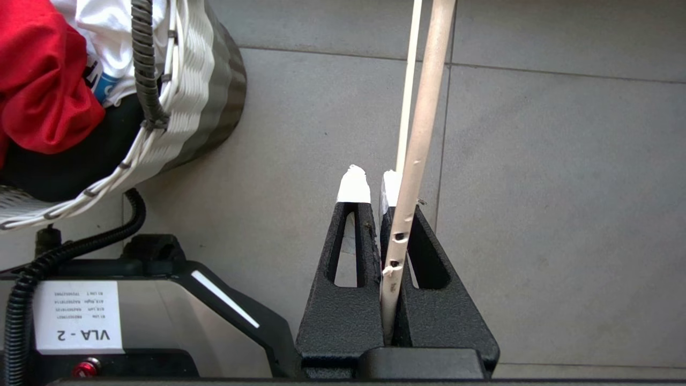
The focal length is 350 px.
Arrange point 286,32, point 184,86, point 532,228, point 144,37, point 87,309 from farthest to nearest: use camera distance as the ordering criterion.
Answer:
point 532,228 → point 286,32 → point 87,309 → point 184,86 → point 144,37

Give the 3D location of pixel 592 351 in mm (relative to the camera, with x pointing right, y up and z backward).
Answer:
(546, -349, -757)

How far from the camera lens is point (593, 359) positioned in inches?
29.86

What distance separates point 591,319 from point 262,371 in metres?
0.705

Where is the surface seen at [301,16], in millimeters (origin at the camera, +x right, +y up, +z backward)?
(-76, 315, -624)

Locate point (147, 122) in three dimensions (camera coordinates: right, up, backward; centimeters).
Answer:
(-16.9, 6.0, -29.8)

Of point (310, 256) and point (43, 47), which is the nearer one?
point (43, 47)

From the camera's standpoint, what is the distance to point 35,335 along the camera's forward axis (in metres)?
0.425

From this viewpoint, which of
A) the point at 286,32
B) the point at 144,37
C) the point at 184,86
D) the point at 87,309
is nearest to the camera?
the point at 144,37

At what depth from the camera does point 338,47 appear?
636mm

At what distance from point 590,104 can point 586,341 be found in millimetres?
504

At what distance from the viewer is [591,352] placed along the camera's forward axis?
2.483 feet

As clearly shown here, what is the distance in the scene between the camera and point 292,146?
65.9 centimetres

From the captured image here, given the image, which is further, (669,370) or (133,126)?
(669,370)

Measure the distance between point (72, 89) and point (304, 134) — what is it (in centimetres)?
40.0

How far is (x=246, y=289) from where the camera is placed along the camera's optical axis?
0.690m

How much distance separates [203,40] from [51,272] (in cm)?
33.6

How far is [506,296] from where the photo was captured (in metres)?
0.726

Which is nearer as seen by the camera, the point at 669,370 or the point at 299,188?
the point at 299,188

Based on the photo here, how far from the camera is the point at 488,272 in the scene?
71.6 centimetres

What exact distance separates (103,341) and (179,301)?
0.360ft

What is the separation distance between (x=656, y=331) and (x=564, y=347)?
0.699 feet

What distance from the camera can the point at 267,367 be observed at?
0.463 metres
